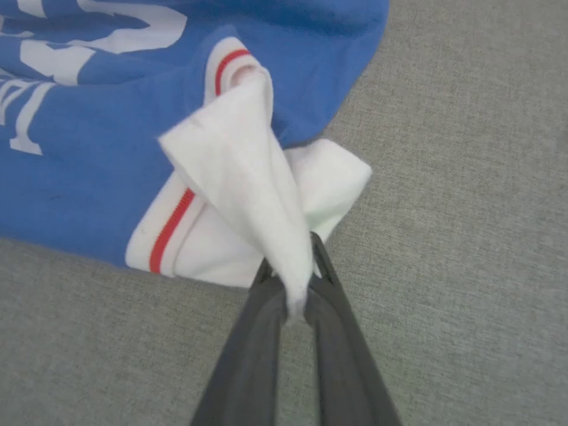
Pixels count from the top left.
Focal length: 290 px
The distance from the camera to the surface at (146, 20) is 6.3 inches.
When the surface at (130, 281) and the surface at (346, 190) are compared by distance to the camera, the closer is the surface at (346, 190).
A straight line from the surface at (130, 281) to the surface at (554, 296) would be 7.5 inches long.
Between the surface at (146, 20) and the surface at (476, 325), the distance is 8.9 inches.
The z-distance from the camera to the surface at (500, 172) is 5.4 inches.
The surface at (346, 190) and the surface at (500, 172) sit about 3.3 inches from each other.
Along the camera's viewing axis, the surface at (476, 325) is 4.8 inches out.
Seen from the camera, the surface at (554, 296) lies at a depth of 4.9 inches.
